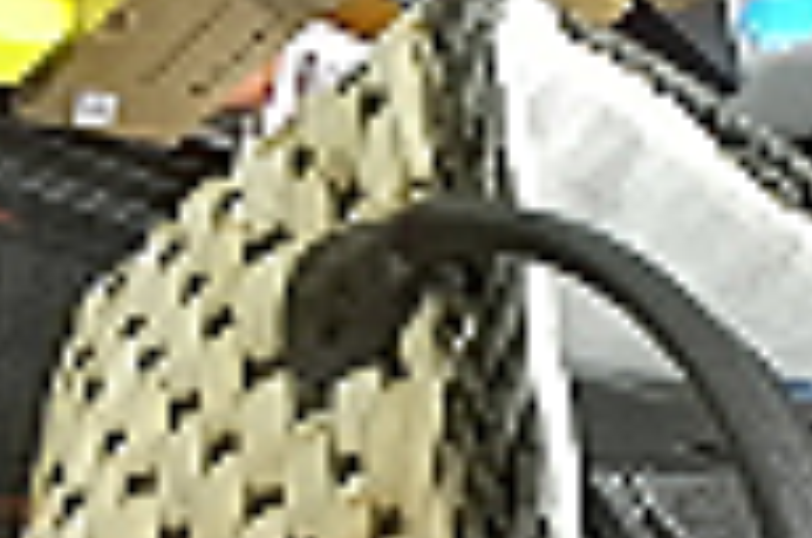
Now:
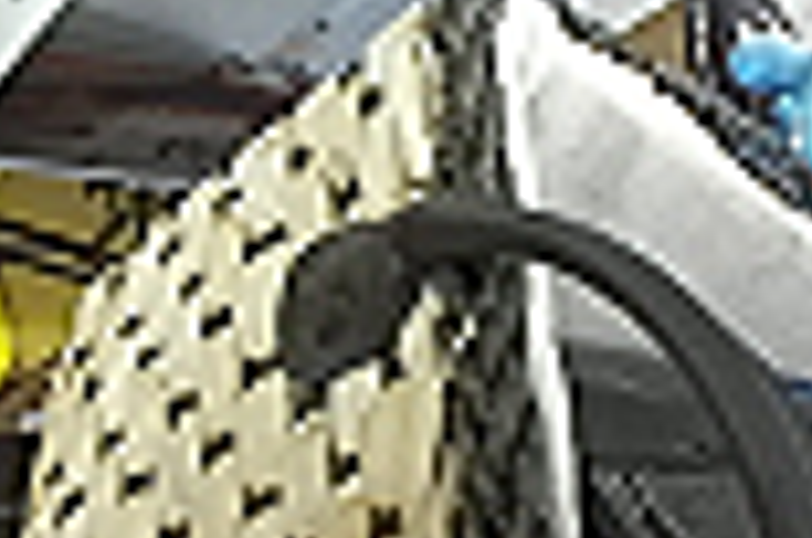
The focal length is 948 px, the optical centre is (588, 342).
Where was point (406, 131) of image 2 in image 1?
moved
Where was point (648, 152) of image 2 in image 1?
moved
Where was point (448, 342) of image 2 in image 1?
moved
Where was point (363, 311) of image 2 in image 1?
moved
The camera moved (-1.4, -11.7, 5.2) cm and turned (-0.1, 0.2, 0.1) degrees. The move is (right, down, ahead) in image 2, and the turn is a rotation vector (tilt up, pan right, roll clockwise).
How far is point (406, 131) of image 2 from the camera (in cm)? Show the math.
In image 1: it moved, so can't triangulate
Depth by eye ≈ 19.2 cm
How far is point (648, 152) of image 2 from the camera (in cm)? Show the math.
In image 1: it moved, so can't triangulate
Depth by eye ≈ 24.4 cm
